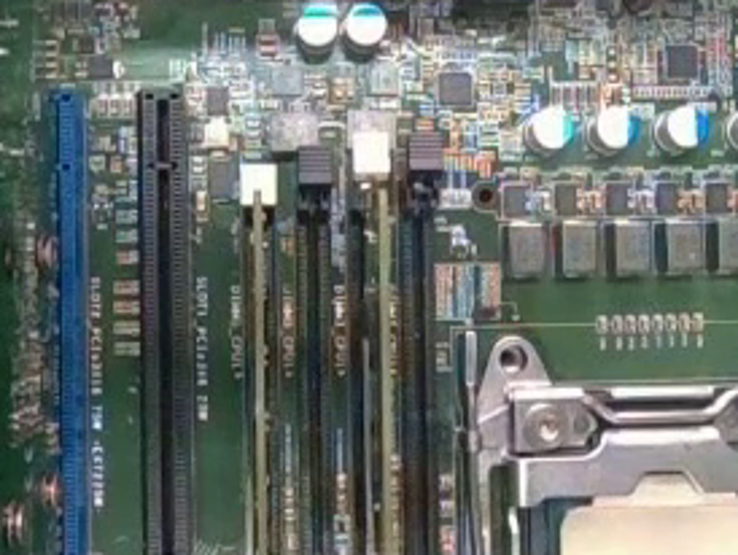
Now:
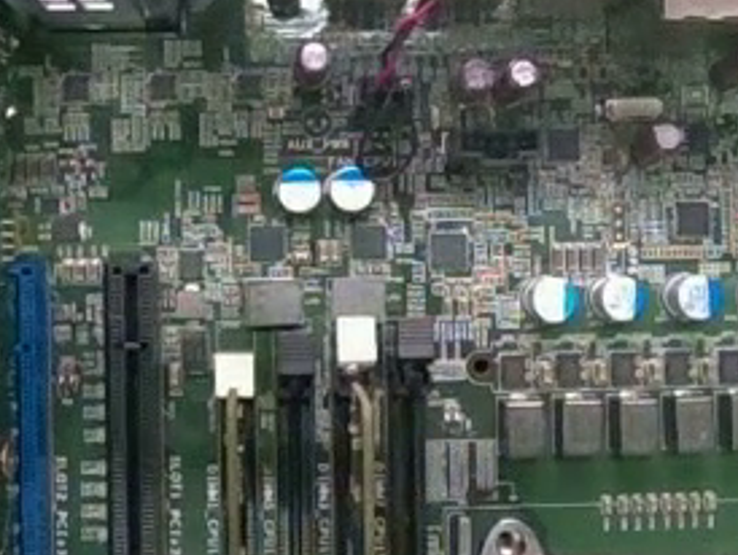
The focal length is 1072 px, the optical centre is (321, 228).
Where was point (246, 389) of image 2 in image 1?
[269, 198]
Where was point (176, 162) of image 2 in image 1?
[203, 7]
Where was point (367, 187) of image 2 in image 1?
[380, 21]
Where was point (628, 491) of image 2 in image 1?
[623, 312]
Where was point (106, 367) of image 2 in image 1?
[138, 191]
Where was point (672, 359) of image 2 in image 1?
[662, 190]
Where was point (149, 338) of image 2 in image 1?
[178, 162]
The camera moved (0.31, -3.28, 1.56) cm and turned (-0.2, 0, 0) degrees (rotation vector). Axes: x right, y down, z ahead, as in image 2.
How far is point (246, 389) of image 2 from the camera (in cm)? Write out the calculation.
In image 1: (269, 198)
Lens distortion: small
Corrected for the turn = (269, 198) rotated by (0.2, 0, 0) degrees = (269, 194)
Disparity in y = 194 - 389 = -195 px
Pixels from centre = 194 - 228 = -34 px
Depth = (focal length * move down - pixels from centre * move ahead) / disparity = (1072 * (-3.28) - (-34) * 1.56) / (-195) = (-3516.16 - (-53.04)) / (-195) = -3463.12 / (-195) = 17.8 cm
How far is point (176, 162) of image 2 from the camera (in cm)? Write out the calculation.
In image 1: (203, 7)
Lens distortion: small
Corrected for the turn = (203, 7) rotated by (0.2, 0, 0) degrees = (203, 3)
Disparity in y = 3 - 162 = -159 px
Pixels from centre = 3 - 228 = -225 px
Depth = (focal length * move down - pixels from centre * move ahead) / disparity = (1072 * (-3.28) - (-225) * 1.56) / (-159) = (-3516.16 - (-351)) / (-159) = -3165.16 / (-159) = 19.9 cm
